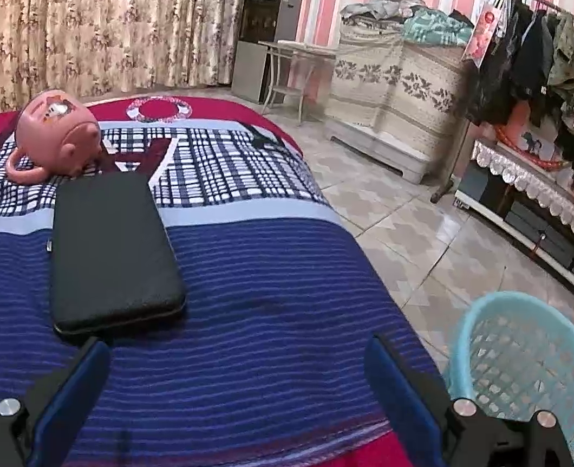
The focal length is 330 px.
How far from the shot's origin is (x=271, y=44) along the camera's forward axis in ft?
7.436

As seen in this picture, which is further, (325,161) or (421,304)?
(325,161)

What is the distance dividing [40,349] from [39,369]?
13 mm

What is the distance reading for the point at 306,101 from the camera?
2479 millimetres

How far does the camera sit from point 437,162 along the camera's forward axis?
6.263 ft

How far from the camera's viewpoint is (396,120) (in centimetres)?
179.7

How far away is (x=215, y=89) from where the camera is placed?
276.8 cm

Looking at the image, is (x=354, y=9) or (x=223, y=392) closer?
(x=223, y=392)

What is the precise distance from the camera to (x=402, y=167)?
6.213 ft

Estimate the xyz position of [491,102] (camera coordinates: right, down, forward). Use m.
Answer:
(1.059, -0.650, 1.359)

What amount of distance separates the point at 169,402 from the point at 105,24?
262.3 centimetres

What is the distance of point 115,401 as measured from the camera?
129 millimetres

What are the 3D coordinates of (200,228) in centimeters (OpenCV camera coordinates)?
(-6.5, -0.4, 24.5)

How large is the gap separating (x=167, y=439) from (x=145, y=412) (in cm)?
1.8

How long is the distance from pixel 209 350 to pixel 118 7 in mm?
2633

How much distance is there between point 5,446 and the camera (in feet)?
0.131

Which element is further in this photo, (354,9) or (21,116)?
(354,9)
